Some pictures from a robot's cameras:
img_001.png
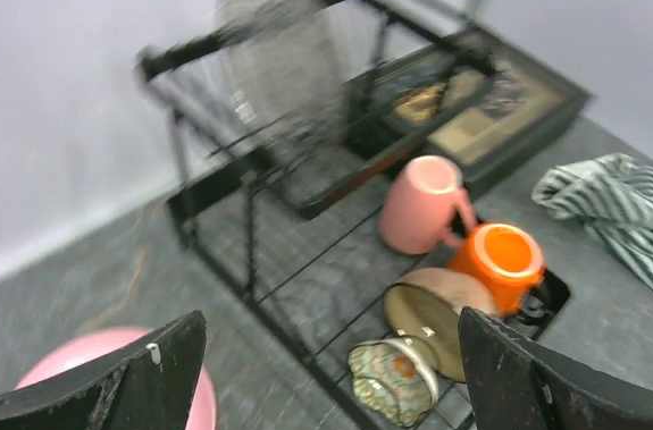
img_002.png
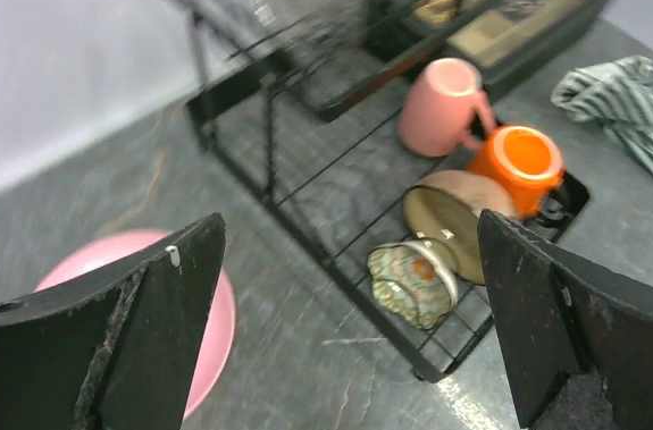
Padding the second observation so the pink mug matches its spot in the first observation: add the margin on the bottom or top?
top
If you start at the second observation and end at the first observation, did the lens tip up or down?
up
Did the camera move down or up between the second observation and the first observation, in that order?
up
